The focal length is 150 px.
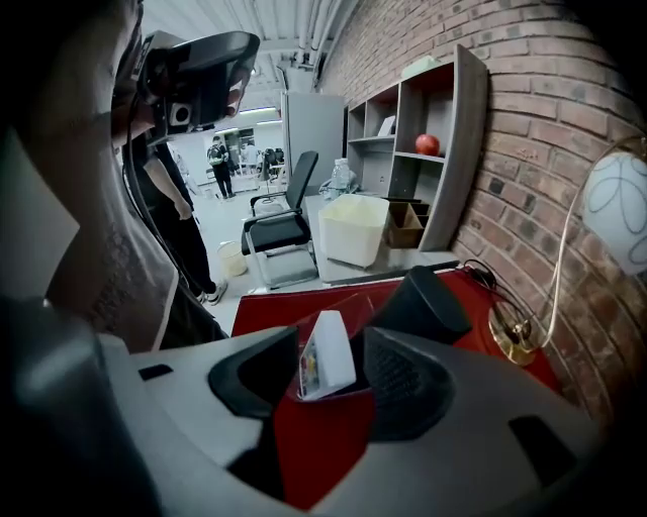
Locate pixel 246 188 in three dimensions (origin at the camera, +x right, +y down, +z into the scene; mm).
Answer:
(-2151, -1720, 3499)

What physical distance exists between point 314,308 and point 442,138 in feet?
2.174

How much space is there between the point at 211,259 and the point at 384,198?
1.869 metres

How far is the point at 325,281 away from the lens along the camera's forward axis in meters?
0.352

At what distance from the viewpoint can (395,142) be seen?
462 millimetres

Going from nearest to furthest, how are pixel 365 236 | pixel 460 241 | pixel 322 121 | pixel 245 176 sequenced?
pixel 365 236
pixel 460 241
pixel 322 121
pixel 245 176

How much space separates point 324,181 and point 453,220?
127.6 centimetres

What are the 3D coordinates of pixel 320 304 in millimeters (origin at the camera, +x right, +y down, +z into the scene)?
(-14, 92, 270)

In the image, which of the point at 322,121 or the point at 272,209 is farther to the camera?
the point at 272,209

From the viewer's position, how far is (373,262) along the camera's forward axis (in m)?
0.365

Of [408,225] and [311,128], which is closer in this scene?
[408,225]

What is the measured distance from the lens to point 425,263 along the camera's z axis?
15.89 inches

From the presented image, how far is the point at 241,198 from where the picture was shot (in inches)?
123.45

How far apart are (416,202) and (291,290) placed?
1085 mm

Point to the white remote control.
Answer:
(326, 354)

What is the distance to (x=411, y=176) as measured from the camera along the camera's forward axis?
1.786 ft

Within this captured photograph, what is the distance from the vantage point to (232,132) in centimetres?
316.0

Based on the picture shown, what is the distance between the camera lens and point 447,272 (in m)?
0.336
